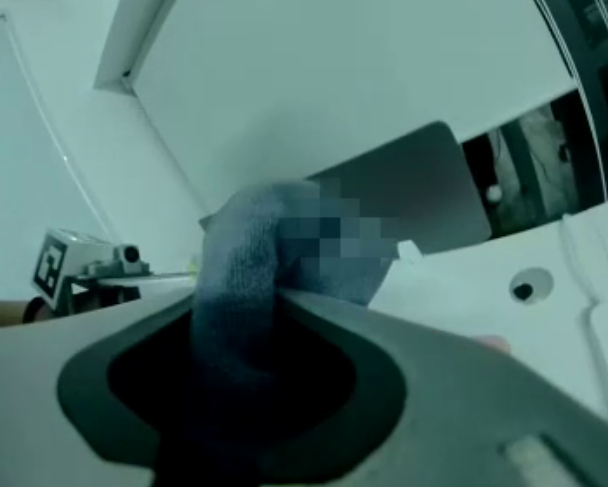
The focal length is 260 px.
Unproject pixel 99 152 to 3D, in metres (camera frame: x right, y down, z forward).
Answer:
(-0.810, -0.321, 0.798)

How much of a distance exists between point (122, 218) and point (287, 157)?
2.274 ft

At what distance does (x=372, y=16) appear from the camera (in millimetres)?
402

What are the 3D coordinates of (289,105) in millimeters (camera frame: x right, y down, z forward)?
(-28, -354, 617)

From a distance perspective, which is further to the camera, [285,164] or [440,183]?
[285,164]

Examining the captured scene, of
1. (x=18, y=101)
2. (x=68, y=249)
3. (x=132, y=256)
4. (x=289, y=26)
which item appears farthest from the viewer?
(x=18, y=101)

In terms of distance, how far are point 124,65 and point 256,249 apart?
1197 mm

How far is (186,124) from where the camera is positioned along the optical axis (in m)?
0.833

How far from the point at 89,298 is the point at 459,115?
65.2cm

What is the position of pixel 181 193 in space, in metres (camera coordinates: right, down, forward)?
(-0.526, -0.195, 1.038)

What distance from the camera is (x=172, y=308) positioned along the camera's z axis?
0.298ft

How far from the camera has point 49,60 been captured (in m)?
0.587

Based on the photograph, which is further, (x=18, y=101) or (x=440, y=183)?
(x=18, y=101)

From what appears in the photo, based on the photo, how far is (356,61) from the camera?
0.481m

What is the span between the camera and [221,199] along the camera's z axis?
1.011 meters

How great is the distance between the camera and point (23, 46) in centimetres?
48.5

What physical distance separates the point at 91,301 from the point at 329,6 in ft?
2.114

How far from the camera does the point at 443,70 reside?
1.406 ft

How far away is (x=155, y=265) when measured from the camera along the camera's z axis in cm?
95.7

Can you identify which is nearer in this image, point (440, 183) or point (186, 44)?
point (440, 183)

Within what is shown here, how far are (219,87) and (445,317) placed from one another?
0.789m

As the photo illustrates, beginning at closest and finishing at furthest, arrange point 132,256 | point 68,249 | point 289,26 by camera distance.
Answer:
point 68,249 → point 132,256 → point 289,26

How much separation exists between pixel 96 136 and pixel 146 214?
0.398m
